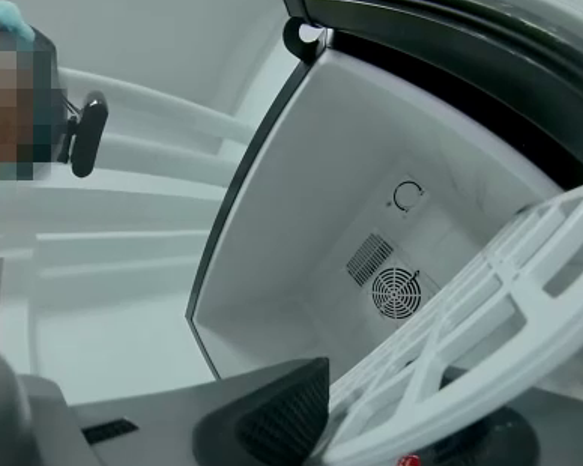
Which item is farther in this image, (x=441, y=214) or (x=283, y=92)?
(x=441, y=214)

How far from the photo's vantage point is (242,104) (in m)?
1.41

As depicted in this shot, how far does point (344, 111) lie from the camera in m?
0.21

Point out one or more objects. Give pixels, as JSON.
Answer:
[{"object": "shelf", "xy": [517, 325]}]

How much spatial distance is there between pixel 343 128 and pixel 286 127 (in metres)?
0.07

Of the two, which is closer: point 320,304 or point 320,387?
point 320,387

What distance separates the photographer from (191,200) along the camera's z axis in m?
1.13

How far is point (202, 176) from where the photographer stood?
3.480ft

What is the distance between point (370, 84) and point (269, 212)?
16.9cm

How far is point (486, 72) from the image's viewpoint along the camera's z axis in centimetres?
6.1

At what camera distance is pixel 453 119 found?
3.87 inches

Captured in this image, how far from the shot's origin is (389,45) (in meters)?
0.10

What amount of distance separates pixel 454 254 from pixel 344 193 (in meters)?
0.18

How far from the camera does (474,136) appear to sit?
0.09 m

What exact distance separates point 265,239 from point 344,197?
12.5 centimetres

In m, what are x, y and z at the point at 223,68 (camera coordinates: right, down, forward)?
(-0.580, -1.211, 1.579)

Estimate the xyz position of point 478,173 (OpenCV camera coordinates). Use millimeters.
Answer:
(127, -46, 121)
